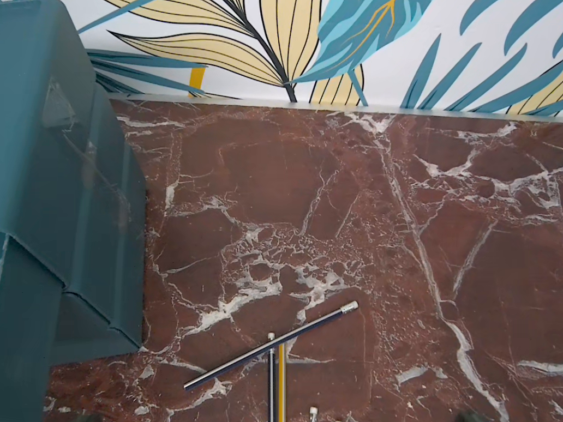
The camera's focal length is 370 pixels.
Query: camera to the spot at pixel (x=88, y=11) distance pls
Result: 50.0 cm.
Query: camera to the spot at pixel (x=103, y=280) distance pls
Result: 28.9 cm.
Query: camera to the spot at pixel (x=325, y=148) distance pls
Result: 51.1 cm.
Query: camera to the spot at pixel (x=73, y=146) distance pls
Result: 27.2 cm.
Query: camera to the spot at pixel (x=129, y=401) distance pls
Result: 34.2 cm.
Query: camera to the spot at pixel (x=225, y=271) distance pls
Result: 41.4 cm.
